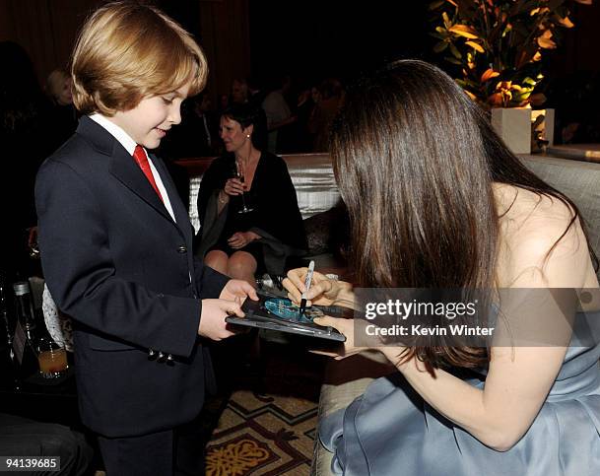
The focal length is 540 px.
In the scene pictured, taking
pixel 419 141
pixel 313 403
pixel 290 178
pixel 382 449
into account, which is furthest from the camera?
pixel 290 178

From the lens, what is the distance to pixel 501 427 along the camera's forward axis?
117 cm

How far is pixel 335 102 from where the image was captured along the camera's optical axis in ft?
22.4

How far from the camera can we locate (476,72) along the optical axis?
272cm

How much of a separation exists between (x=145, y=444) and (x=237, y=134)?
7.69 ft

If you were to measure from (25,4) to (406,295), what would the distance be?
9104mm

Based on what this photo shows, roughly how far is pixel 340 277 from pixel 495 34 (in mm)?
1493

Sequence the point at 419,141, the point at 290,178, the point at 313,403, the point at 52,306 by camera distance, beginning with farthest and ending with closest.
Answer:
the point at 290,178
the point at 313,403
the point at 52,306
the point at 419,141

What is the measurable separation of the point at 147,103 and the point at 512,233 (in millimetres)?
909

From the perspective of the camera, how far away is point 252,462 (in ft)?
7.57

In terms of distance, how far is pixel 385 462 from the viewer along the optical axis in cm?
132

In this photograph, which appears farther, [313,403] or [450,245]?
[313,403]

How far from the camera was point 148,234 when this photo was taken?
134cm

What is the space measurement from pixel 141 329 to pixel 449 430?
796 mm

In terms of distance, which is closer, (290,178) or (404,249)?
(404,249)

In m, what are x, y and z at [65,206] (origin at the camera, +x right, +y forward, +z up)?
(-0.53, 1.22, 0.07)

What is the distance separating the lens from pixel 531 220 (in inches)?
46.7

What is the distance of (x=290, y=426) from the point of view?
2.59 meters

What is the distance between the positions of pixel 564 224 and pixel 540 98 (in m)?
1.80

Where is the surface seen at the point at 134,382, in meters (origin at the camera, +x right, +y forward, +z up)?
(-0.43, 1.39, -0.37)

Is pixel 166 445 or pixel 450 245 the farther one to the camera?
pixel 166 445

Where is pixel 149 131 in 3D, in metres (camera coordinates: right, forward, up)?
(-0.38, 1.38, 0.27)

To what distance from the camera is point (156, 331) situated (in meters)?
1.32
